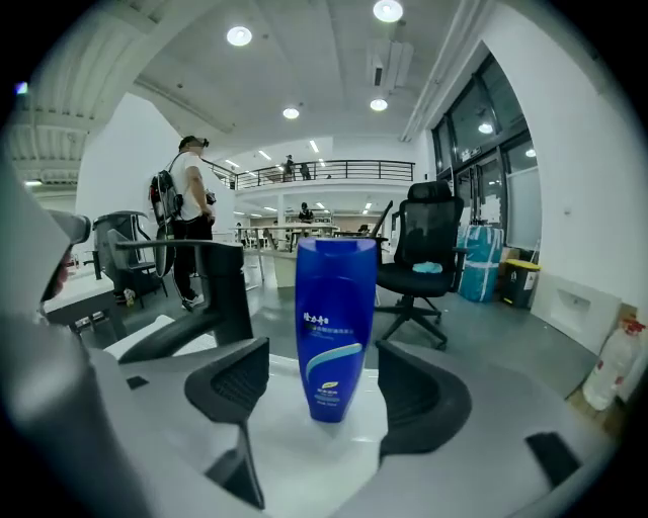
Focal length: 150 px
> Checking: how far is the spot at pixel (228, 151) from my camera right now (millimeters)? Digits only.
5296
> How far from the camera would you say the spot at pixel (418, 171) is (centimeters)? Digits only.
425.0
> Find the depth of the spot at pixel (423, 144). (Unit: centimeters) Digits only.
362.6
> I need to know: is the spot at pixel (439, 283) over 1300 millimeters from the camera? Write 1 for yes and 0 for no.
0
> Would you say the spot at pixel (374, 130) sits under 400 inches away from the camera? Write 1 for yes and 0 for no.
1
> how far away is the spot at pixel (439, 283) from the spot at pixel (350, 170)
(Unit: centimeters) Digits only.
571.8
